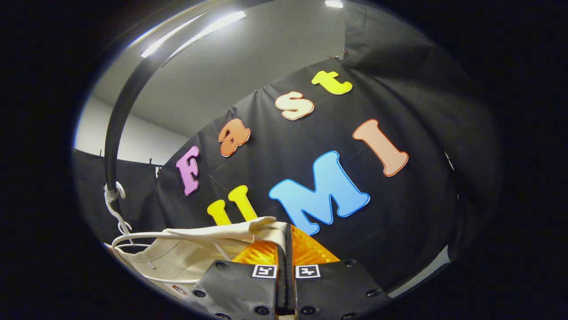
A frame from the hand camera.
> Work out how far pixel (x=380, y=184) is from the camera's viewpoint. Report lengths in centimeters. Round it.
49 cm
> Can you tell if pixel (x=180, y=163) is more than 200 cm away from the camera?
no
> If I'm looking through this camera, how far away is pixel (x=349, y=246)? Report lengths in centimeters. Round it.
46 cm
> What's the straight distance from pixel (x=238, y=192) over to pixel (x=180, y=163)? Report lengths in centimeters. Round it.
56 cm
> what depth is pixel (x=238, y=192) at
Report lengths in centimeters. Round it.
64 cm
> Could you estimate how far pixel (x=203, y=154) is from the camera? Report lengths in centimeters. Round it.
78 cm
